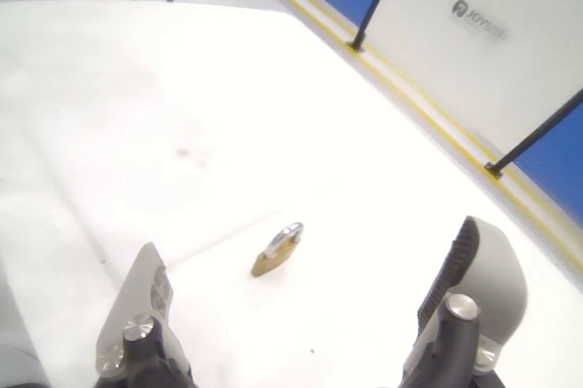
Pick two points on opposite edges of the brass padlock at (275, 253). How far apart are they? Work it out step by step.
Physical span ~ 6.2 cm
Opposite edges: (255, 277), (302, 223)
Span in pixels = sqrt((302 - 255)**2 + (277 - 223)**2) = 72 px
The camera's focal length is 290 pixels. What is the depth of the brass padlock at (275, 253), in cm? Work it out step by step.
Depth = focal length * physical span / span in pixels = 290 * 6.2 / 72 = 25.0 cm
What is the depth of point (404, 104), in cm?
202.6
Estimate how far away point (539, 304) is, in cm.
38.1
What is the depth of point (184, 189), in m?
0.276
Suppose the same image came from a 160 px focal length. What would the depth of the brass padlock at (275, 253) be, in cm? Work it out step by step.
Depth = focal length * physical span / span in pixels = 160 * 6.2 / 72 = 13.8 cm
